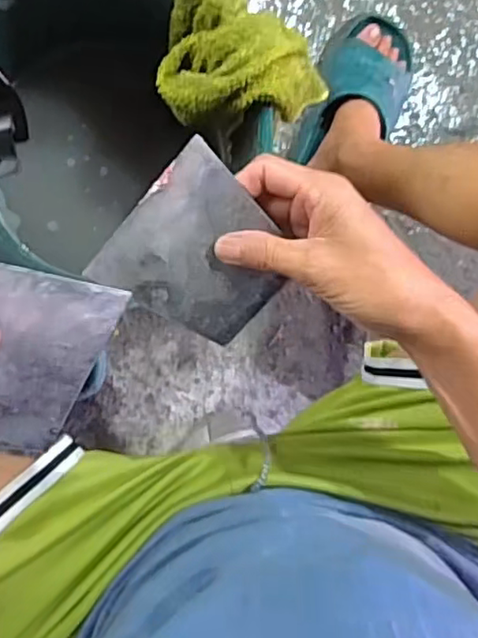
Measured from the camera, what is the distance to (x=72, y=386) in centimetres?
32.4

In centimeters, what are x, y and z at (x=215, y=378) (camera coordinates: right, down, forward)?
(-3.2, 7.5, 82.0)

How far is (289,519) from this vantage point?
41.9 centimetres

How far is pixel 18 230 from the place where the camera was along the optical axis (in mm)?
663

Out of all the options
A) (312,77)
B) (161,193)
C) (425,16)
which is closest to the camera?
(161,193)

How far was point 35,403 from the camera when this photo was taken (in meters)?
0.320

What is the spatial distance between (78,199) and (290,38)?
1.023 ft

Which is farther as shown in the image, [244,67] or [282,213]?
[244,67]

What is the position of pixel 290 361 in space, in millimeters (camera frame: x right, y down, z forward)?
(66, 53, 831)

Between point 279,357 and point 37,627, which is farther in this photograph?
point 279,357

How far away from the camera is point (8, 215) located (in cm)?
66.2

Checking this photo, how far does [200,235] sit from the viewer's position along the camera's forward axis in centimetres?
35.8

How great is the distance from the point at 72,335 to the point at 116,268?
0.063 meters

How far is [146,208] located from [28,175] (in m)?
0.374

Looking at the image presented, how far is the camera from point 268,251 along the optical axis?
34.2cm

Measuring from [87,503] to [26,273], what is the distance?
0.255 metres

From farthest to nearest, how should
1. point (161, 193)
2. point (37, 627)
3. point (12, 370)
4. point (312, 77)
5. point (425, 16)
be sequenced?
point (425, 16), point (312, 77), point (37, 627), point (161, 193), point (12, 370)

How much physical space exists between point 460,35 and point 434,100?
96 millimetres

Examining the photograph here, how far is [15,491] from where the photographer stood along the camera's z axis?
47.3 cm

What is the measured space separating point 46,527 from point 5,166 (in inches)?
10.44

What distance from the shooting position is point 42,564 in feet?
1.485

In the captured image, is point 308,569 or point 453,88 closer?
point 308,569

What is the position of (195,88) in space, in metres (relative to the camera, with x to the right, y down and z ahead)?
(-0.036, -0.188, 0.482)
